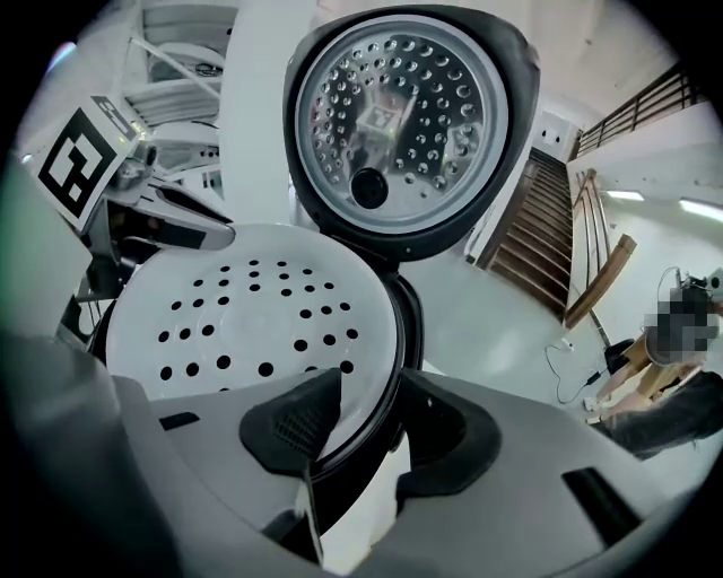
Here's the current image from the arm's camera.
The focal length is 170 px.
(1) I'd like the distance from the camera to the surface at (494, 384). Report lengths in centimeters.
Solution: Looks like 88.7 centimetres.
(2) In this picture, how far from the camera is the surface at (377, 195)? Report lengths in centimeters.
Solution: 17.4 centimetres or so.
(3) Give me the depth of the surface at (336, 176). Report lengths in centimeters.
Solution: Roughly 18.6 centimetres.
